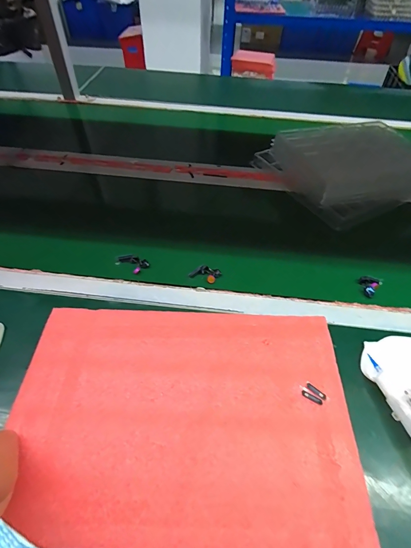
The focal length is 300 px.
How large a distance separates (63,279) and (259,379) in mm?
362

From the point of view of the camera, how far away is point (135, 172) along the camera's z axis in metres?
0.77

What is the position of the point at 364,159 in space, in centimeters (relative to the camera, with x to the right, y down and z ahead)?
(32.4, -23.4, 61.0)

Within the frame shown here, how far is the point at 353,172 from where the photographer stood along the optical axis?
59.0 cm

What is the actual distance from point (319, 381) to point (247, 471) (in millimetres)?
142

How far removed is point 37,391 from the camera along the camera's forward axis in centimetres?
37.9

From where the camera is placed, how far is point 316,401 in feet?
1.23

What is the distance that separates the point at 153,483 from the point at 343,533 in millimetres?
198

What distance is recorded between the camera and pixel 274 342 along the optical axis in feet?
1.41

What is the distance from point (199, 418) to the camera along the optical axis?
1.194 feet

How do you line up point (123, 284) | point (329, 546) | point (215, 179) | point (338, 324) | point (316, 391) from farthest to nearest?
point (215, 179) → point (123, 284) → point (338, 324) → point (316, 391) → point (329, 546)

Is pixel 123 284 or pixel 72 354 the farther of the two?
pixel 123 284

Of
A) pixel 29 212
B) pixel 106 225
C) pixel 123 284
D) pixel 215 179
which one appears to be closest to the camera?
pixel 123 284

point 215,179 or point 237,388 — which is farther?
point 215,179

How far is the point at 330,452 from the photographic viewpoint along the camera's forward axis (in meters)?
0.34

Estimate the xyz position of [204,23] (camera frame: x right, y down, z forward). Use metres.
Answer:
(-0.008, -1.795, 2.142)

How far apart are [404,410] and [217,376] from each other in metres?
0.23

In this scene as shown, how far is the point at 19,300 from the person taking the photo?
0.49 metres

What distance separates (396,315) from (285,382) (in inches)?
8.71

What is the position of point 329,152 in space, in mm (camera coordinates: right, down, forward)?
(260, -254, 626)

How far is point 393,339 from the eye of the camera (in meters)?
0.43

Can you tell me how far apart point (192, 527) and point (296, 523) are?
10.5 cm

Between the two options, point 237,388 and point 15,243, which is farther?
point 15,243
